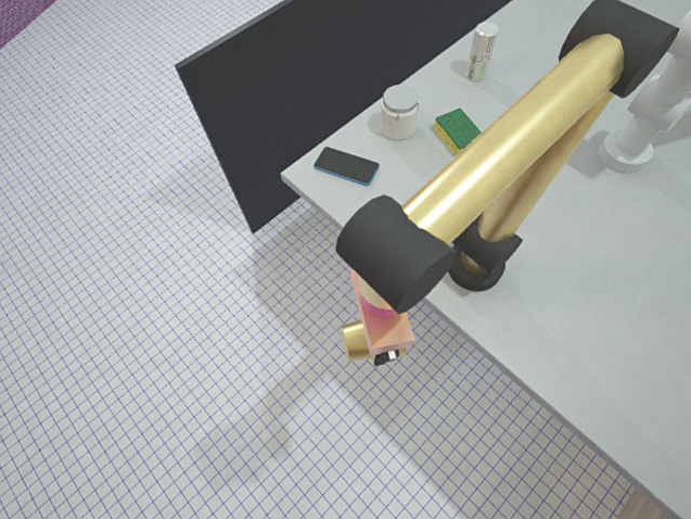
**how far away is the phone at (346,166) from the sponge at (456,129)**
approx. 27.2 cm

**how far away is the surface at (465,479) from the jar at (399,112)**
approx. 107.3 cm

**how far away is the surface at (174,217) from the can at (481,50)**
approx. 132.9 cm

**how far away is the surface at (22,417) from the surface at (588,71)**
approx. 181.8 cm

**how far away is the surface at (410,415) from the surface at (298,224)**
approx. 84.3 cm

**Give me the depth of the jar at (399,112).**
approx. 96.5 cm

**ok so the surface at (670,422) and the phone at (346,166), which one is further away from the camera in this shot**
the phone at (346,166)

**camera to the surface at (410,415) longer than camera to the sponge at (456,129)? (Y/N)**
Y

